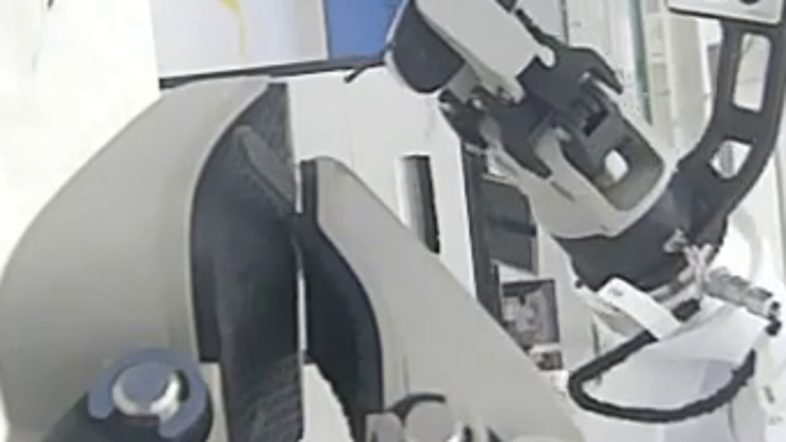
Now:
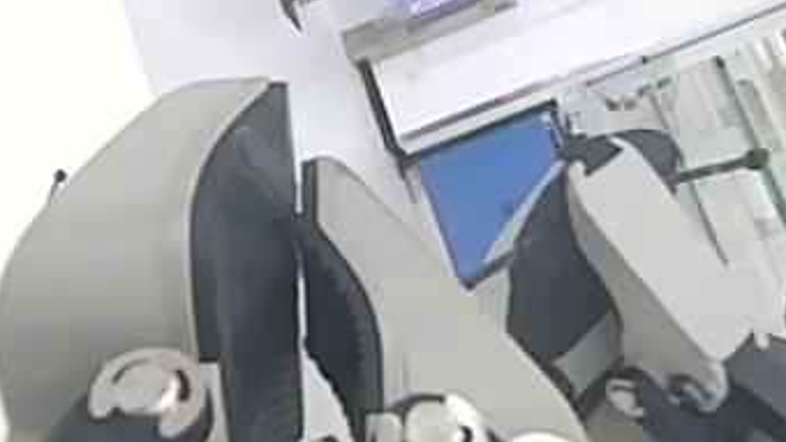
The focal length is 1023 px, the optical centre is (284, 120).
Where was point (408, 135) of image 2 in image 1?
out of view
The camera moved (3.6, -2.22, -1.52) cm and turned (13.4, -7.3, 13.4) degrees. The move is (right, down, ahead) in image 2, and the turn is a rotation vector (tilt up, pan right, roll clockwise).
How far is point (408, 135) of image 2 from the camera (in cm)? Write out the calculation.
In image 1: out of view, so can't triangulate
Depth by eye ≈ 370.6 cm
